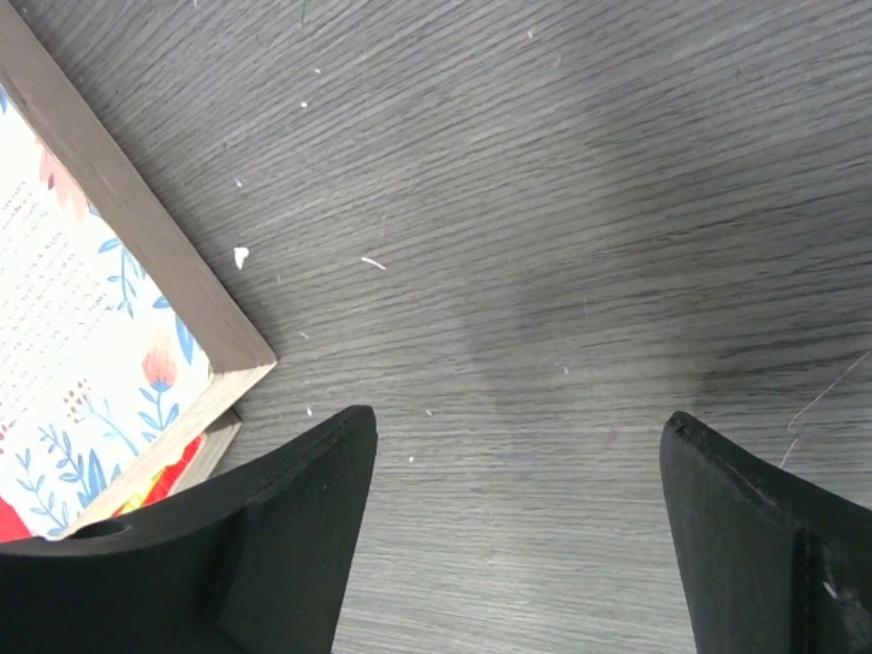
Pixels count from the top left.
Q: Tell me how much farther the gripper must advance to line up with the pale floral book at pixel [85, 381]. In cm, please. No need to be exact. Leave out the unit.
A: 5
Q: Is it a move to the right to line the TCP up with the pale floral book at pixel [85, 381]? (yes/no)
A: No.
